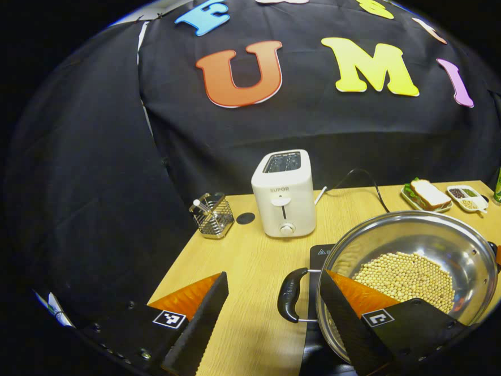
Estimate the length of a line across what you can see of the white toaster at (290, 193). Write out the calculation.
Actual size ≈ 10.7 cm
Edges: (255, 198), (313, 191)
Size in pixels = sqrt((313 - 255)^2 + (198 - 191)^2) = 58 px
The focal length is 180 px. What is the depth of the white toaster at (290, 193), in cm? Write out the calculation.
Depth = focal length * actual size / size in pixels = 180 * 10.7 / 58 = 33.2 cm
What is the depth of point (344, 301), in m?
0.09
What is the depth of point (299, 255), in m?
0.33
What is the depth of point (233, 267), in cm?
32.2
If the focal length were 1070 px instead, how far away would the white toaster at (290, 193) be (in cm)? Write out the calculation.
Depth = focal length * actual size / size in pixels = 1070 * 10.7 / 58 = 197.4 cm
